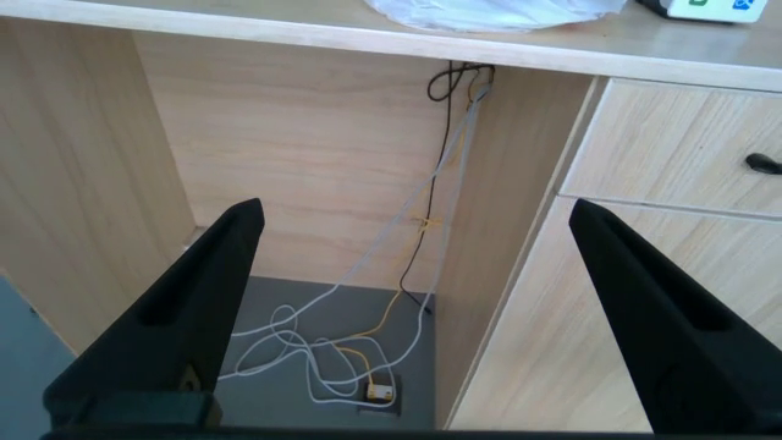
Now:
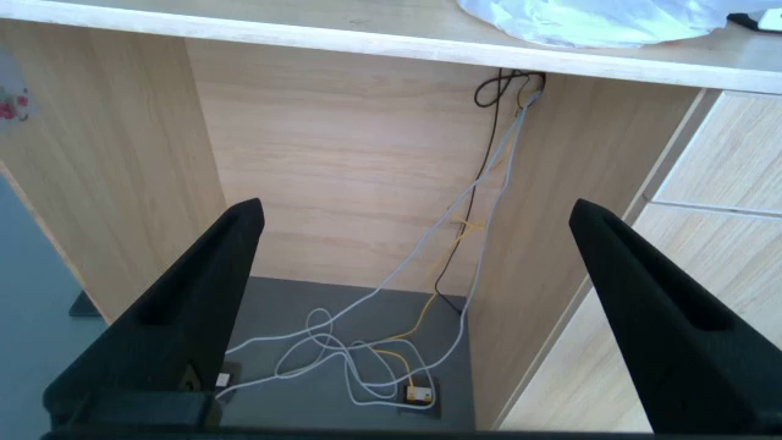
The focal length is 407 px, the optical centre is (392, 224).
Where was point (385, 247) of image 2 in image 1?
[349, 243]
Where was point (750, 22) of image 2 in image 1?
[661, 9]
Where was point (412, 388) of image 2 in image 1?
[372, 385]
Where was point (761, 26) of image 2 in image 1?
[671, 13]
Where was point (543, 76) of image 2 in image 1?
[493, 69]
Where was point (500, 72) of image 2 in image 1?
[450, 65]
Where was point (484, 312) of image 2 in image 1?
[445, 309]
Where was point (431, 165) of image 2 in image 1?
[389, 160]
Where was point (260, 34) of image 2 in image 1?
[127, 18]
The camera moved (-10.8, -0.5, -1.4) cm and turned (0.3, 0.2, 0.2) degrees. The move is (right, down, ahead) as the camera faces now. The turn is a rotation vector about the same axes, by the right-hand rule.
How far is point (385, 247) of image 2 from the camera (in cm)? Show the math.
In image 1: (349, 243)
Lens distortion: small
Without the rotation = (349, 243) rotated by (-0.3, -0.2, -0.2) degrees = (348, 245)
Parallax in x = 348 - 385 = -37 px
Pixels from centre = 348 - 392 = -44 px
Depth = (focal length * move right - pixels from centre * move ahead) / parallax = (407 * (-10.8) - (-44) * (-1.4)) / (-37) = (-4395.6 - 61.6) / (-37) = -4457.2 / (-37) = 120.5 cm
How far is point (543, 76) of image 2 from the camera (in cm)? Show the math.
In image 1: (493, 69)
Lens distortion: small
Without the rotation = (493, 69) rotated by (-0.3, -0.2, -0.2) degrees = (491, 71)
Parallax in x = 491 - 543 = -52 px
Pixels from centre = 491 - 392 = 99 px
Depth = (focal length * move right - pixels from centre * move ahead) / parallax = (407 * (-10.8) - 99 * (-1.4)) / (-52) = (-4395.6 - (-138.6)) / (-52) = -4257 / (-52) = 81.9 cm
